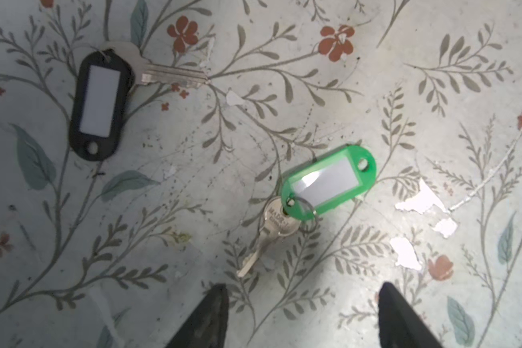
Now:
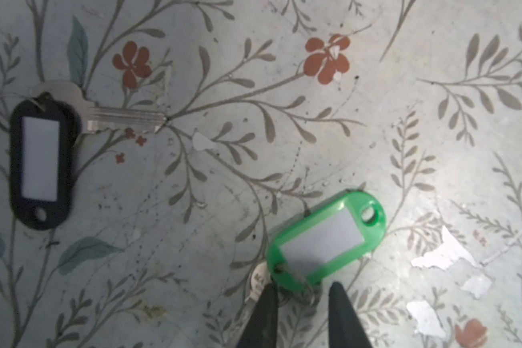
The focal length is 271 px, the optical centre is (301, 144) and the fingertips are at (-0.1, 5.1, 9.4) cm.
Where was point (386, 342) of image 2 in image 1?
[373, 271]
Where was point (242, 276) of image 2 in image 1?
[258, 210]
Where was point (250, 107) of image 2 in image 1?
[275, 74]
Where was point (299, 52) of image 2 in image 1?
[315, 36]
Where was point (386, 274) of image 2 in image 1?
[374, 214]
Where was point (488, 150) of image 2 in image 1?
[455, 121]
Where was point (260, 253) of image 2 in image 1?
[275, 191]
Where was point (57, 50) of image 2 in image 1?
[122, 17]
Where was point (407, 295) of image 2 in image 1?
[391, 233]
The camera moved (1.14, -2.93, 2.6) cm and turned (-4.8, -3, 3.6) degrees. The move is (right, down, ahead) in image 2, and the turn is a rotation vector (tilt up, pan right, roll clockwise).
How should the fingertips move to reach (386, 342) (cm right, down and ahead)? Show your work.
In image 1: (373, 271)
Lens distortion: small
Without the rotation = (373, 271) rotated by (4.8, 3, -3.6) degrees = (393, 241)
Disparity in y = 241 - 342 = -101 px
Pixels from centre = 241 - 144 = 97 px
Depth = (focal length × move down - pixels from centre × move ahead) / disparity = (271 × (-2.93) - 97 × 2.6) / (-101) = (-794.03 - 252.2) / (-101) = -1046.23 / (-101) = 10.4 cm
Right of the camera ≈ 3.3 cm
Down from the camera ≈ 7.1 cm
From the fingertips = (right, down, depth) - fingertips = (3.3, 7.1, 10.4) - (-0.1, 5.1, 9.4) = (3.4, 2.0, 1.0) cm
Between the fingers? no
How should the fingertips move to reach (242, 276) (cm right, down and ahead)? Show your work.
In image 1: (258, 210)
Lens distortion: small
Without the rotation = (258, 210) rotated by (4.8, 3, -3.6) degrees = (276, 188)
Disparity in y = 188 - 276 = -88 px
Pixels from centre = 188 - 144 = 44 px
Depth = (focal length × move down - pixels from centre × move ahead) / disparity = (271 × (-2.93) - 44 × 2.6) / (-88) = (-794.03 - 114.4) / (-88) = -908.43 / (-88) = 10.3 cm
Right of the camera ≈ -2.2 cm
Down from the camera ≈ 4.7 cm
From the fingertips = (right, down, depth) - fingertips = (-2.2, 4.7, 10.3) - (-0.1, 5.1, 9.4) = (-2.1, -0.4, 0.9) cm
Between the fingers? maybe
